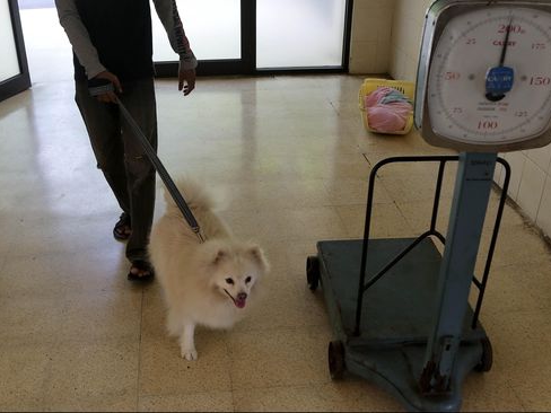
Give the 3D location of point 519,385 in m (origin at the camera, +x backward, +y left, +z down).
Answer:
(-2.05, -0.87, 0.63)

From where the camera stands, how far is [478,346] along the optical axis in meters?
2.02

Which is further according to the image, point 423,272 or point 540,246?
point 540,246

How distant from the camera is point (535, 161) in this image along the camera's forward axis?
2967 mm

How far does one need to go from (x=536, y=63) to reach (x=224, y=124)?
3016 mm

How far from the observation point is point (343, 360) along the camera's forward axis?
6.55 ft

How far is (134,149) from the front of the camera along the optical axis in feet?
7.88

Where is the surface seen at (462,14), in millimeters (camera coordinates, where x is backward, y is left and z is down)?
(-1294, -415, -428)

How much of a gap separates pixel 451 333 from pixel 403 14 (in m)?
3.77

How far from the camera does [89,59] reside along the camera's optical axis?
2160 millimetres

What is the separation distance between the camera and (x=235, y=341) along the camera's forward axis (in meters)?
2.27

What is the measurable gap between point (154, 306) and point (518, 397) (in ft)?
4.69

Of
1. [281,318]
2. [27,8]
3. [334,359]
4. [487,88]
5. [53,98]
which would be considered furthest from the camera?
[27,8]

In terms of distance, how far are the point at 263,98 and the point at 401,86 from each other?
1.08 m

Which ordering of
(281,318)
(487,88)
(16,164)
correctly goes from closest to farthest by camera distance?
(487,88) < (281,318) < (16,164)

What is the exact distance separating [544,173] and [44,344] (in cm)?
239

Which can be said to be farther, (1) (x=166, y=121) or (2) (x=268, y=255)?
(1) (x=166, y=121)

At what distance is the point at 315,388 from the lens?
2.05 metres

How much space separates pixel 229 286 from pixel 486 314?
1.11m

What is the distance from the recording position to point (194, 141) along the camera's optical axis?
3941 millimetres

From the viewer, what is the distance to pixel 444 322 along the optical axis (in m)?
1.70

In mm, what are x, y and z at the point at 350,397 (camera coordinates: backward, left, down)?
(-2014, -257, 654)

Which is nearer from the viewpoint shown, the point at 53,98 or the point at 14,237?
the point at 14,237
